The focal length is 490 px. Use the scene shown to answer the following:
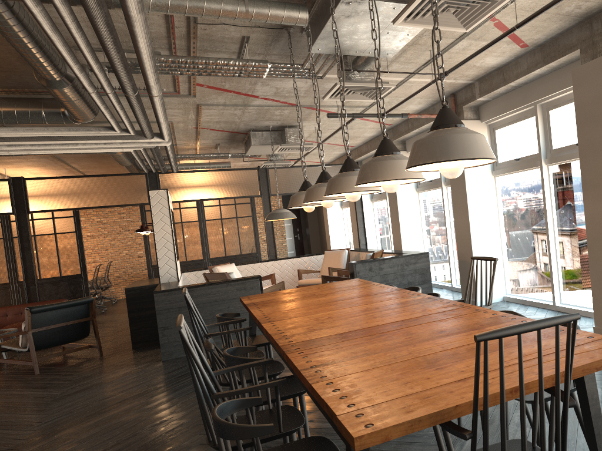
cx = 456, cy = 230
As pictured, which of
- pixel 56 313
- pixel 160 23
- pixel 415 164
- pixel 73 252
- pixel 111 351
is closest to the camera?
pixel 415 164

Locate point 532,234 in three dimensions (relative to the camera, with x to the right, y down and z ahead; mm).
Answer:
(1032, 49, 6623)

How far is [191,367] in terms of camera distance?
6.91 ft

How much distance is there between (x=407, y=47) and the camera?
4981 millimetres

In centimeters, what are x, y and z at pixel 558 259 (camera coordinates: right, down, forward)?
(130, 37, 620)

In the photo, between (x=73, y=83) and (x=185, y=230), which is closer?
(x=73, y=83)

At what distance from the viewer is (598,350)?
1870 millimetres

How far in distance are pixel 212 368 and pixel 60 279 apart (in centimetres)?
840

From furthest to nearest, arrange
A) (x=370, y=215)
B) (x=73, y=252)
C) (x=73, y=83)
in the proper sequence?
(x=370, y=215)
(x=73, y=252)
(x=73, y=83)

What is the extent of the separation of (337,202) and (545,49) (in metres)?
10.3

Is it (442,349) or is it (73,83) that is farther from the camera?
(73,83)

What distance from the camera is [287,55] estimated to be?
4.86m

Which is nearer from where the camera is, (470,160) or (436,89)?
(470,160)

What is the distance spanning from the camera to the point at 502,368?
1.40m

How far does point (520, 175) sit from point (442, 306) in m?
3.96

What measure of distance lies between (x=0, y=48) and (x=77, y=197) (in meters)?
5.66

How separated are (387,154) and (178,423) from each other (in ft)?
9.38

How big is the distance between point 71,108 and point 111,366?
296cm

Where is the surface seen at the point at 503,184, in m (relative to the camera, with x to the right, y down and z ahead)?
(0.69, -0.66, 7.10)

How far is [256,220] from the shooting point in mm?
11076

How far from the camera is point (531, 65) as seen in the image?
18.3 feet

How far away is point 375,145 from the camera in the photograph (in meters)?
10.3

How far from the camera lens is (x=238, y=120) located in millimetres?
7375
